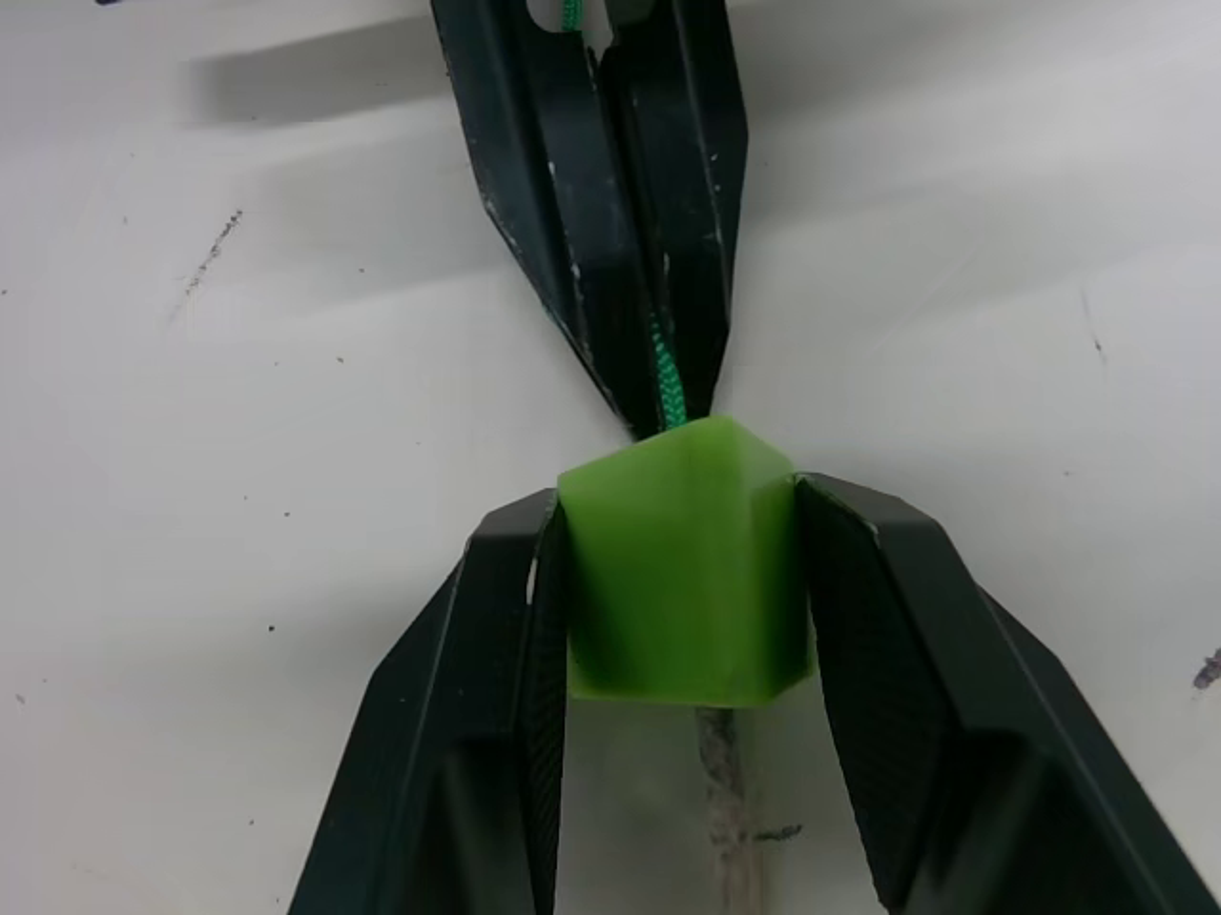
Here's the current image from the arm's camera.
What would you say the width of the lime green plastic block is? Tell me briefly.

It measures about 1.0 inches.

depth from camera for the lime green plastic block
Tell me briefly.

It's 3.1 inches away.

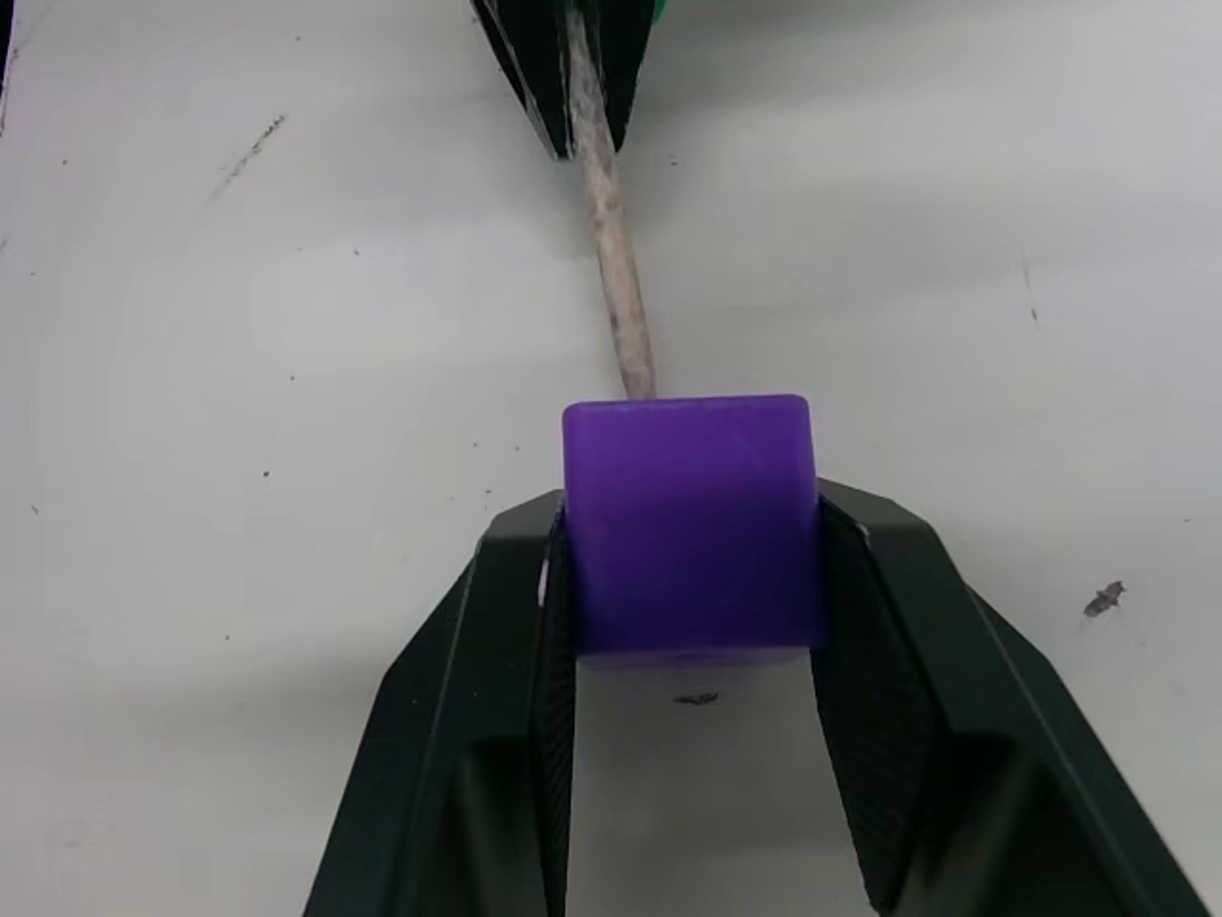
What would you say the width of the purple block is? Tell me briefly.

It measures about 1.0 inches.

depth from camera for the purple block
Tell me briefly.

It's 3.2 inches away.

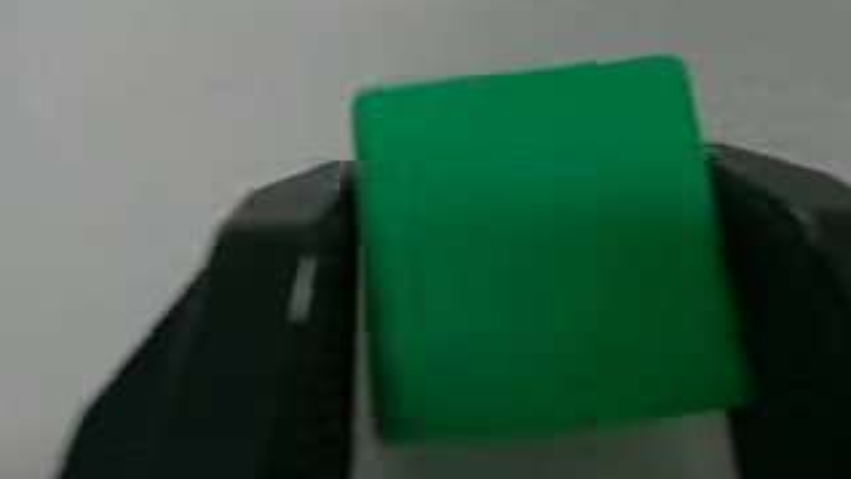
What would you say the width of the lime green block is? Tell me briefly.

It measures about 1.1 inches.

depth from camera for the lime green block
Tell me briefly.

It's 3.2 inches away.

